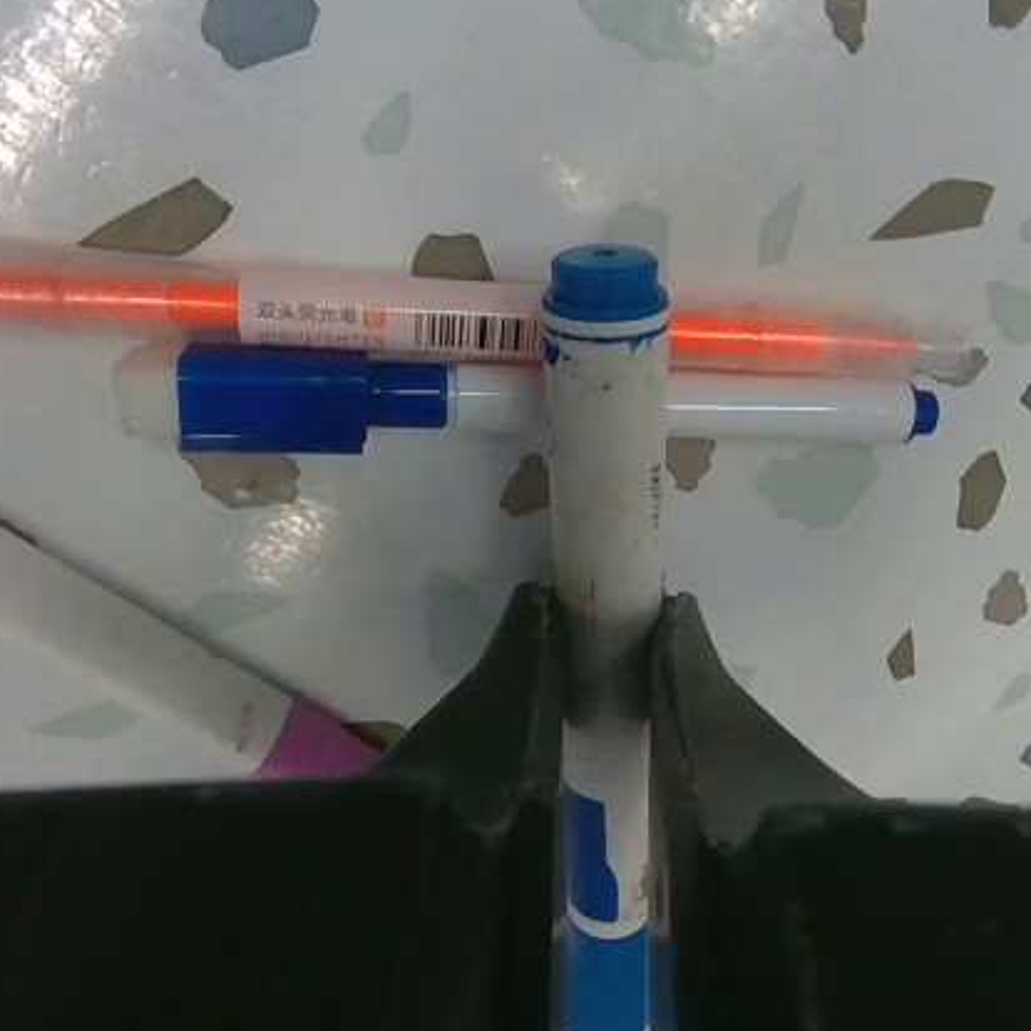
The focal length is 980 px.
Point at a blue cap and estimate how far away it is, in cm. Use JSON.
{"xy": [247, 398], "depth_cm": 12.0}
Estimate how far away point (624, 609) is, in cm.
13.2
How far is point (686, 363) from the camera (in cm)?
14.0
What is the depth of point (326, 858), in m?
0.04
